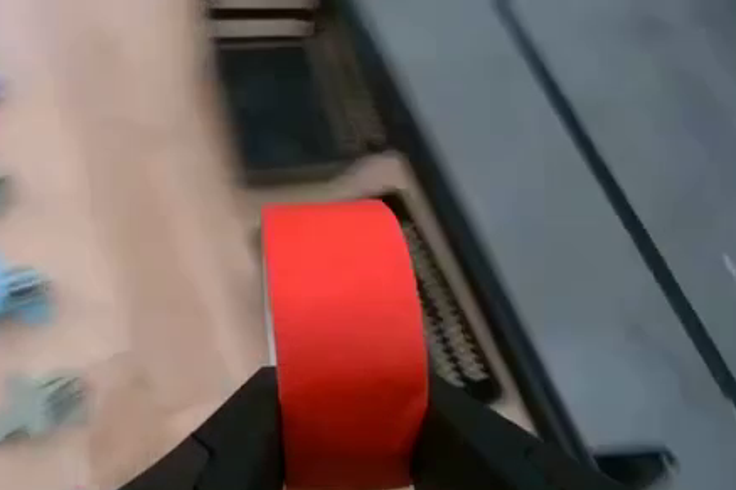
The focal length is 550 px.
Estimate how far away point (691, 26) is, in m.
1.820
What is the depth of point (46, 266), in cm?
34.2
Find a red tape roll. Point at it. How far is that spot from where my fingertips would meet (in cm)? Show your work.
Where the fingertips would meet: at (351, 396), depth: about 10.9 cm
Red tape roll: at (344, 303), depth: about 9.0 cm
Ahead = object depth - fingertip depth = 9.0 - 10.9 = -1.9 cm
Right of the fingertips: about -0.3 cm
Down from the fingertips: about -1.8 cm
Straight-line distance = sqrt(ahead^2 + right^2 + down^2) = sqrt((-1.9)^2 + (-0.3)^2 + (-1.8)^2) = 2.6 cm
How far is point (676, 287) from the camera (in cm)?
146.2
